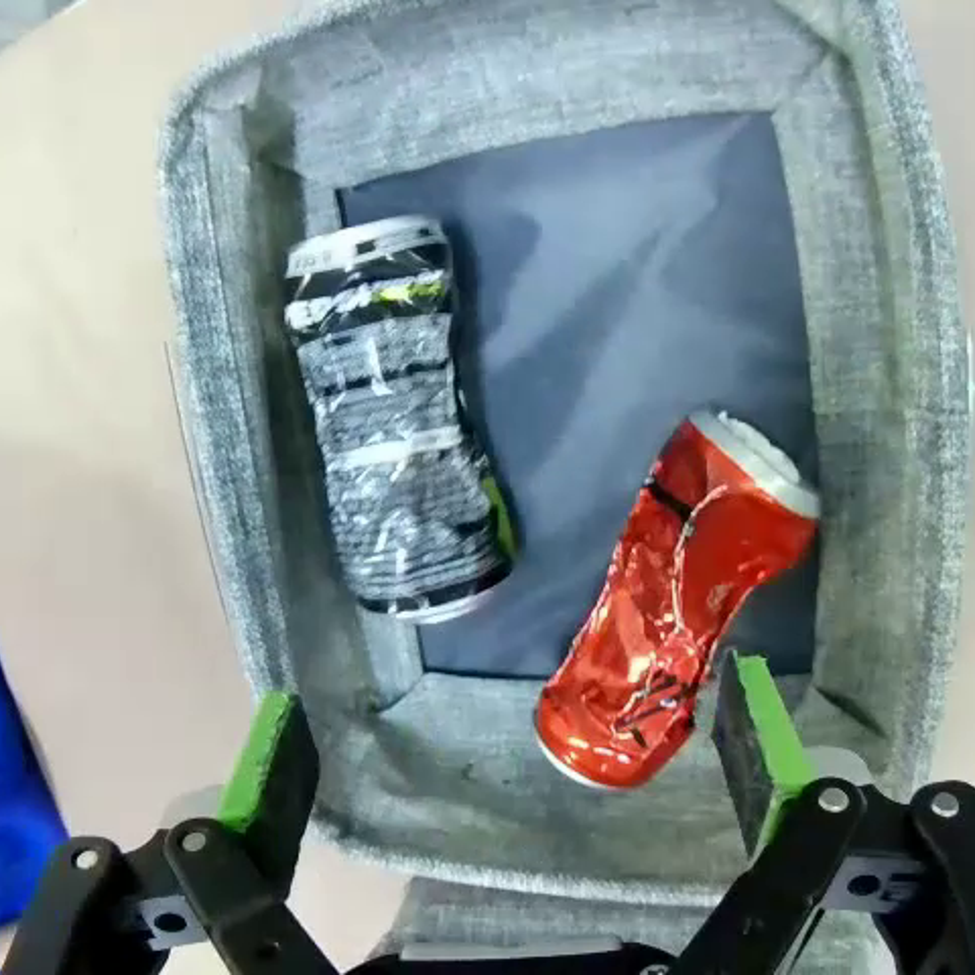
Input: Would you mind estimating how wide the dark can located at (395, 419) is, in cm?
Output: 5 cm.
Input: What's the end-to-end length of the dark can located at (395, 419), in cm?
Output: 13 cm.
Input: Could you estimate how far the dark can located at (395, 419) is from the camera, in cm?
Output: 24 cm.
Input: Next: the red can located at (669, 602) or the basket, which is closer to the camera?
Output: The basket.
